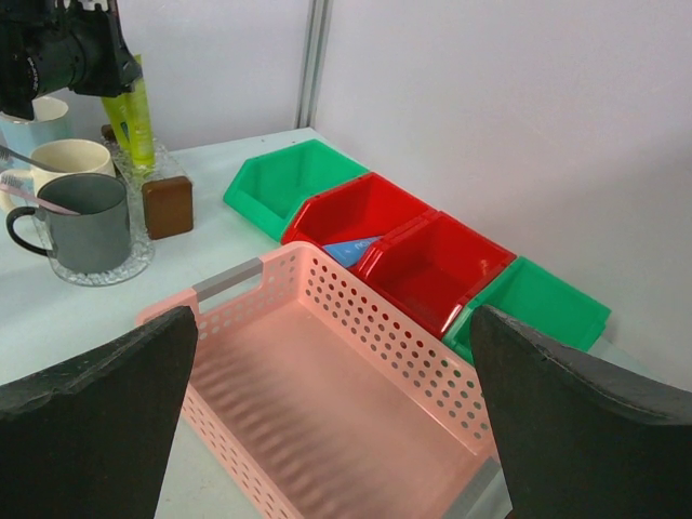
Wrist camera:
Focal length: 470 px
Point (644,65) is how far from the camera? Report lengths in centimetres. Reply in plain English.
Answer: Judging by eye, point (644,65) is 51.9 cm from the camera.
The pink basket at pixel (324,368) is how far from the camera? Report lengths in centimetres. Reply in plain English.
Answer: Judging by eye, the pink basket at pixel (324,368) is 49.5 cm from the camera.
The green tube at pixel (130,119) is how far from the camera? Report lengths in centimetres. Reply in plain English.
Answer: Judging by eye, the green tube at pixel (130,119) is 58.7 cm from the camera.
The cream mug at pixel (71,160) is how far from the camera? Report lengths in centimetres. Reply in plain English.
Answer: Judging by eye, the cream mug at pixel (71,160) is 60.3 cm from the camera.
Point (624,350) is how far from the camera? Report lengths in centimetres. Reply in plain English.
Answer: Judging by eye, point (624,350) is 62.4 cm from the camera.
